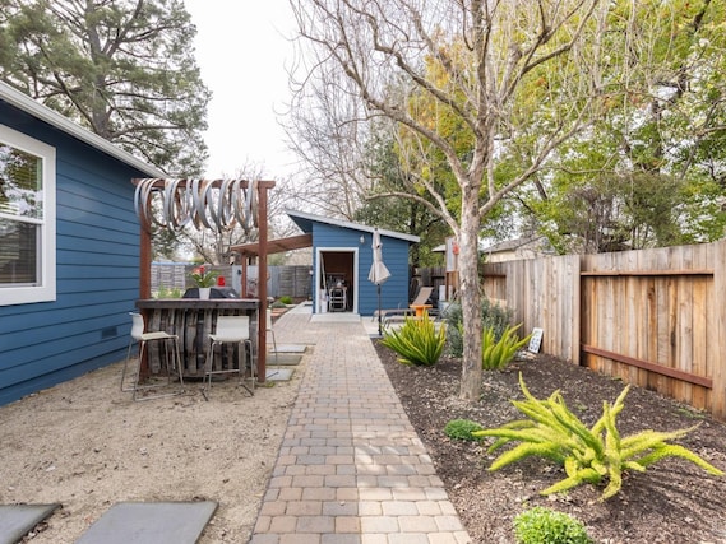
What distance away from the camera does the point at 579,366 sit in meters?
5.13

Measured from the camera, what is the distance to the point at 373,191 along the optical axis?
6.00 metres

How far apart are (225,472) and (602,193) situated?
7.19m

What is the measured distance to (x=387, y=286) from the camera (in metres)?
11.5

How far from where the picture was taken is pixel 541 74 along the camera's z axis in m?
5.85

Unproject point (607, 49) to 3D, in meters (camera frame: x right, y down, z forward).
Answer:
(2.96, -2.71, 4.83)

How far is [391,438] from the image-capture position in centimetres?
300

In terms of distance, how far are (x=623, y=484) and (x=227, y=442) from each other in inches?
103

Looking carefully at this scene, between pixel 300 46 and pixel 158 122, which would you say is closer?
pixel 300 46

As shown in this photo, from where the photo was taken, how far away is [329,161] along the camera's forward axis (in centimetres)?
603

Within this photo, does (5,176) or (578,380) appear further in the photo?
(578,380)

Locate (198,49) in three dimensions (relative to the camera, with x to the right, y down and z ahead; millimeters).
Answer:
(-5431, -7335, 12481)

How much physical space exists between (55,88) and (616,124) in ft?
47.2

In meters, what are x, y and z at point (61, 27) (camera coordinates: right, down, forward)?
(-7.79, -6.33, 9.66)

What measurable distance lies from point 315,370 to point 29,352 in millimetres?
3206

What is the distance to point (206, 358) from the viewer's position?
4616 mm

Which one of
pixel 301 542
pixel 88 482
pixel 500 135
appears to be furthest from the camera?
pixel 500 135

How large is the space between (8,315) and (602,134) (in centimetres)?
1089

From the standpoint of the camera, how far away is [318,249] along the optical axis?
443 inches

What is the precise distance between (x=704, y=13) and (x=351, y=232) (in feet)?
29.2

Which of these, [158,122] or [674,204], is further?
[158,122]

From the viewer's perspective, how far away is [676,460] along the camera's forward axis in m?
2.54

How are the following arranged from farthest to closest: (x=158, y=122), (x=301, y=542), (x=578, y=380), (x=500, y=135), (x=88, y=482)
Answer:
(x=158, y=122)
(x=500, y=135)
(x=578, y=380)
(x=88, y=482)
(x=301, y=542)
